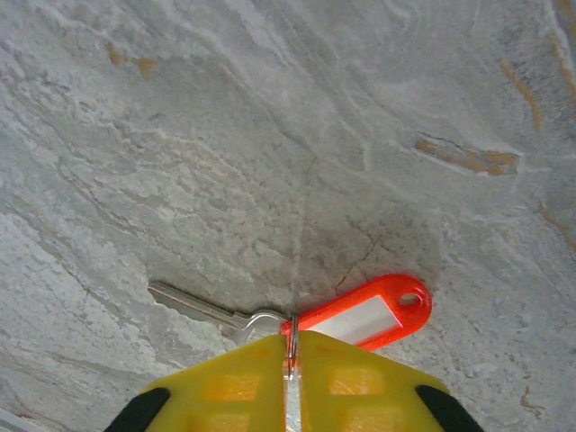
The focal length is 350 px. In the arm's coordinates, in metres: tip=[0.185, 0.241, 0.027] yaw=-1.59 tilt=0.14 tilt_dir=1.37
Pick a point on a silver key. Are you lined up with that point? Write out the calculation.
Silver key: pixel (247, 328)
Spot straight below the gripper: (299, 311)
Offset right in the image ≈ -0.017 m
Offset up in the image ≈ -0.008 m
Image right, in the arm's axes = (cos(yaw), sin(yaw)) = (cos(-1.59), sin(-1.59)) = (-0.019, -1.000)
Image up, in the arm's axes = (-sin(yaw), cos(yaw)) = (1.000, -0.019)
Move = offset right * image right + offset up * image up = -0.017 * (-0.019, -1.000) + (-0.008) * (1.000, -0.019) = (-0.008, 0.017) m
Target = tip + move = (0.185, 0.241) + (-0.008, 0.017) = (0.177, 0.258) m
Distance to move = sqrt((-0.008)^2 + 0.017^2) = 0.019 m
Lined up (within 0.02 m)? 0.019 < 0.02, so yes
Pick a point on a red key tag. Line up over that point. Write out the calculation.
Red key tag: pixel (381, 312)
Spot straight below the gripper: (299, 311)
Offset right in the image ≈ 0.024 m
Offset up in the image ≈ 0.001 m
Image right, in the arm's axes = (cos(yaw), sin(yaw)) = (cos(-1.59), sin(-1.59)) = (-0.019, -1.000)
Image up, in the arm's axes = (-sin(yaw), cos(yaw)) = (1.000, -0.019)
Move = offset right * image right + offset up * image up = 0.024 * (-0.019, -1.000) + 0.001 * (1.000, -0.019) = (0.001, -0.024) m
Target = tip + move = (0.185, 0.241) + (0.001, -0.024) = (0.186, 0.217) m
Distance to move = sqrt(0.001^2 + (-0.024)^2) = 0.024 m
Lined up before the move (within 0.02 m)? 0.024 >= 0.02, so no
